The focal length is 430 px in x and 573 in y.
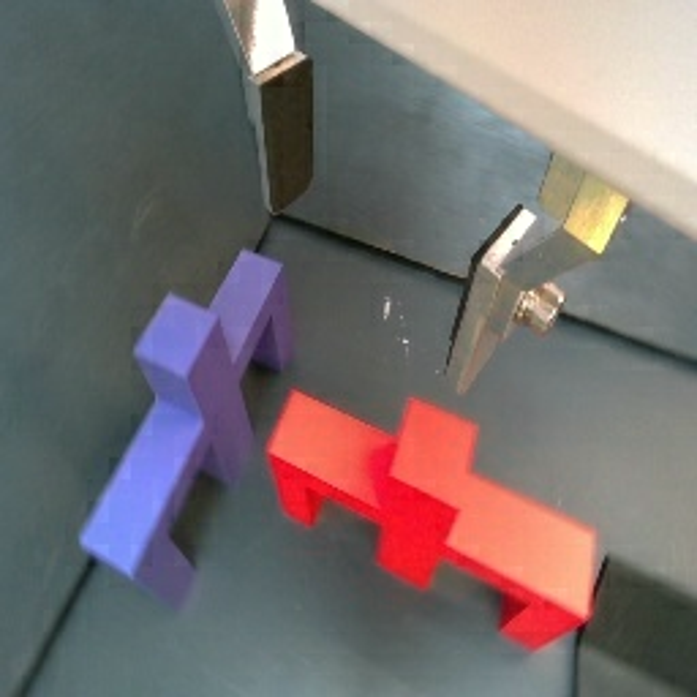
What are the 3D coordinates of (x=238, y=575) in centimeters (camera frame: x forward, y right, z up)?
(25.4, -6.1, -10.1)

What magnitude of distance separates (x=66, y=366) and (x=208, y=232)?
0.13 metres

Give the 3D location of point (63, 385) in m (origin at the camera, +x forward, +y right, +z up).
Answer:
(0.253, -0.166, -0.015)

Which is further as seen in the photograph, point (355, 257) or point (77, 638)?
point (355, 257)

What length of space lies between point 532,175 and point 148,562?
1.043 ft

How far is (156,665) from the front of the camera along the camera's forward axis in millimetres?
234

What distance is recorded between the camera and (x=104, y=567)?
0.26m

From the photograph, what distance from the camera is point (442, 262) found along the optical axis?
348 millimetres

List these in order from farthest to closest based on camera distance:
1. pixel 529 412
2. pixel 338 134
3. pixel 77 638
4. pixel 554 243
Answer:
1. pixel 338 134
2. pixel 529 412
3. pixel 77 638
4. pixel 554 243

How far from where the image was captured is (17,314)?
242 millimetres

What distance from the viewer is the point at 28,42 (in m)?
0.26

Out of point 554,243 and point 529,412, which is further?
point 529,412

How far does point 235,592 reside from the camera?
0.25 m

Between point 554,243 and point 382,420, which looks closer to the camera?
point 554,243

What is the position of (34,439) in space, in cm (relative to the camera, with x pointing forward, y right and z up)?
(23.9, -17.4, -3.8)

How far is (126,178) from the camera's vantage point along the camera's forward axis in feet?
0.97

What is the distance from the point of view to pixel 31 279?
0.25 metres

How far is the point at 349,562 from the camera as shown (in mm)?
256

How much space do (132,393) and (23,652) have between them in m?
0.12

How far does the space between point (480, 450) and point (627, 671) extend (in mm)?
114

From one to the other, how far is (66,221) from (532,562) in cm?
29.9

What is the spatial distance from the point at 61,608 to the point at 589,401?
0.35 meters

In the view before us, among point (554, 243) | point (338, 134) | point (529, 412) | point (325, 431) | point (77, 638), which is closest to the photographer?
point (554, 243)
